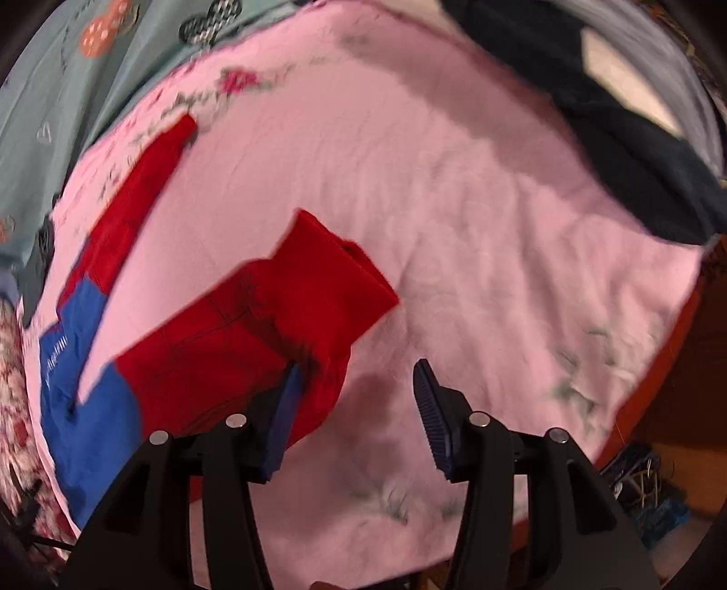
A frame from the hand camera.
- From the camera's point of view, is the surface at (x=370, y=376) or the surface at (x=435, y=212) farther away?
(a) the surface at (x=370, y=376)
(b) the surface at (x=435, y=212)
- b
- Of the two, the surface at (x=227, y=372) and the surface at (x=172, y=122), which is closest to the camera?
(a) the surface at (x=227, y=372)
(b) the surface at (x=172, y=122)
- a
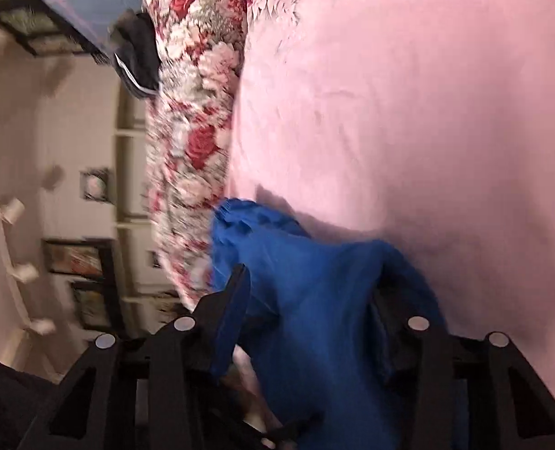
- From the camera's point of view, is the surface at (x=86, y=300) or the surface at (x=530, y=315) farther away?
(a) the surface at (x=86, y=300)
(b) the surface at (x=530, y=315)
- a
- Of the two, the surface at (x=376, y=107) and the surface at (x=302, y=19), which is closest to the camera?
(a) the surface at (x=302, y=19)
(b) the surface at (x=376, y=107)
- b
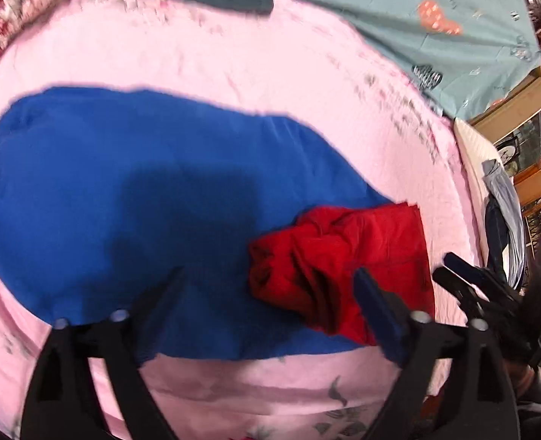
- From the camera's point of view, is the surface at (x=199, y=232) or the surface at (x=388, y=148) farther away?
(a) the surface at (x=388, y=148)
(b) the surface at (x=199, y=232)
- a
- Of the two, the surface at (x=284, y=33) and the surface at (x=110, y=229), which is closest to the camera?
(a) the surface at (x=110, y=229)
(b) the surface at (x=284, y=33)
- a
